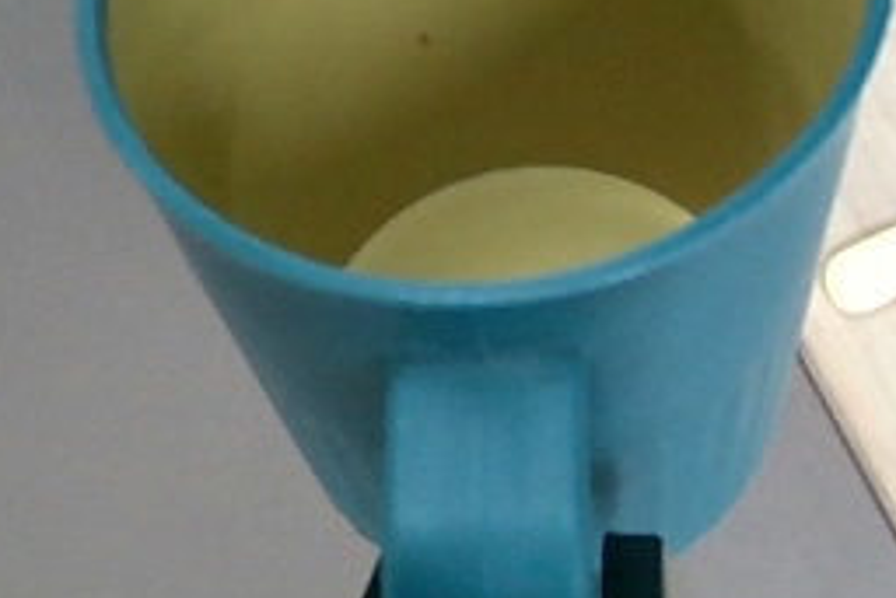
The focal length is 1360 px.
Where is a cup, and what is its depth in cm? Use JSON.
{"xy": [481, 8], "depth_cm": 19.2}
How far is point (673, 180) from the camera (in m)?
0.218
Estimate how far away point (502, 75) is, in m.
0.204
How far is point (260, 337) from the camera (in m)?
0.129
